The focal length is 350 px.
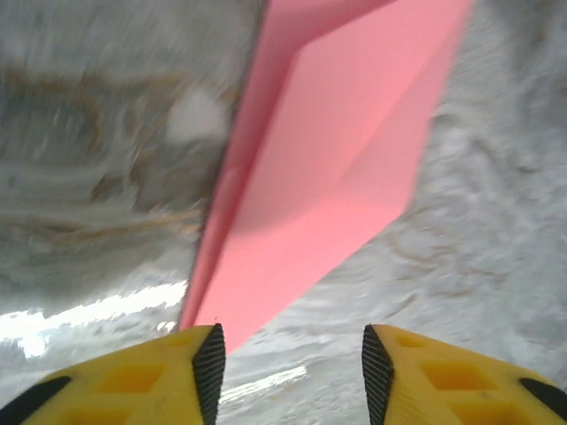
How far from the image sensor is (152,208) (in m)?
0.11

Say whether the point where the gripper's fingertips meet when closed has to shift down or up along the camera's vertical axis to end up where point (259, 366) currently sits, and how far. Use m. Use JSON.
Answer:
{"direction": "down", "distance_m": 0.031}

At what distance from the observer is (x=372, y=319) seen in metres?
0.18

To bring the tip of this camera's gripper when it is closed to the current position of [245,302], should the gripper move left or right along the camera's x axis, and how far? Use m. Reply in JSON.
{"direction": "left", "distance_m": 0.018}

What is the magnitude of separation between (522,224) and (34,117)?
278mm

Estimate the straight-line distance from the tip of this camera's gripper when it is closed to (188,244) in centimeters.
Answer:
4.9

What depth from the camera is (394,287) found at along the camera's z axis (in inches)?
7.26

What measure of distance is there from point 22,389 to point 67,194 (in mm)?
61

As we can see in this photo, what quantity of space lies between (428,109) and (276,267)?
3.97 inches

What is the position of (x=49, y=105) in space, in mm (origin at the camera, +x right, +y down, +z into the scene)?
(-61, -27, 88)

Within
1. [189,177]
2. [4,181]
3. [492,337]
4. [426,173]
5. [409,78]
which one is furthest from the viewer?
[492,337]

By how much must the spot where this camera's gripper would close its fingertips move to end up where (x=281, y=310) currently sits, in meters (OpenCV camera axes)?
(-0.004, 0.006, 0.055)

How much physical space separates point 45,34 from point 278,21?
0.07 m

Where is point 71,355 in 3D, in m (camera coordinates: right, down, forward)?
(-0.068, 0.045, 0.108)

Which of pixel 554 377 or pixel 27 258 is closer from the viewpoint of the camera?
pixel 27 258

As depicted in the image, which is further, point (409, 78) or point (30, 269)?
point (409, 78)

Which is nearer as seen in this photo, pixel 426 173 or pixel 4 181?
pixel 4 181

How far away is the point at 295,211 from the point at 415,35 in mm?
89

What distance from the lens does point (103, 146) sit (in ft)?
0.32

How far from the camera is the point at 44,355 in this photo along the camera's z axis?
0.10m

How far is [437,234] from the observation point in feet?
0.63

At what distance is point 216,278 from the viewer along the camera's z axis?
127 millimetres

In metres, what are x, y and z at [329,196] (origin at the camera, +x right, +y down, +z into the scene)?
(0.017, -0.007, 0.144)

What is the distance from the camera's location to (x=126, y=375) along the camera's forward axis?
69mm

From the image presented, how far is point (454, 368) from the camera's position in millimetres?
69

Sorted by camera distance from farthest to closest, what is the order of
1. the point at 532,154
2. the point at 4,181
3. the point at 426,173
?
the point at 532,154
the point at 426,173
the point at 4,181

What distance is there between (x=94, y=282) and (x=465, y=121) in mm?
180
